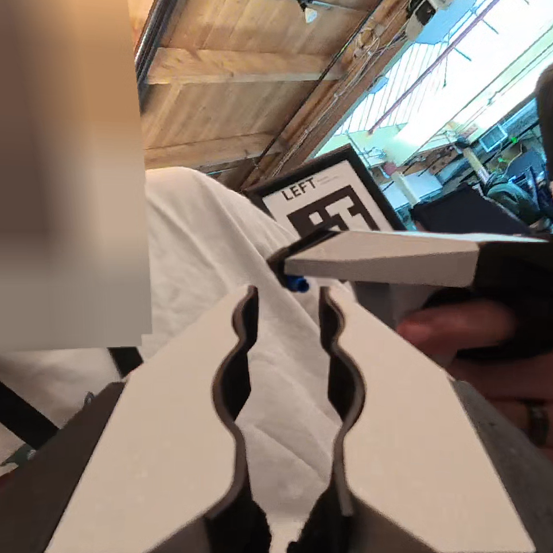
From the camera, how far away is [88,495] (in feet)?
0.225

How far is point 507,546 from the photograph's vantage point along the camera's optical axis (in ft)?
0.190

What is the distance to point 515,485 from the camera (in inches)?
2.64

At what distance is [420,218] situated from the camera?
1.425m

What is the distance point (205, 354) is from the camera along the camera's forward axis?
0.332 feet

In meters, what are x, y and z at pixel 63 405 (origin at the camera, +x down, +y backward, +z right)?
(0.078, -0.267, -0.124)

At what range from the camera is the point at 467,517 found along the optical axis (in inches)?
2.46

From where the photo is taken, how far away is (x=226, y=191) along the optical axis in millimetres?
453

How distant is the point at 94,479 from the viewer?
71 mm

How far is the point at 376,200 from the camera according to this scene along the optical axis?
87.6 centimetres
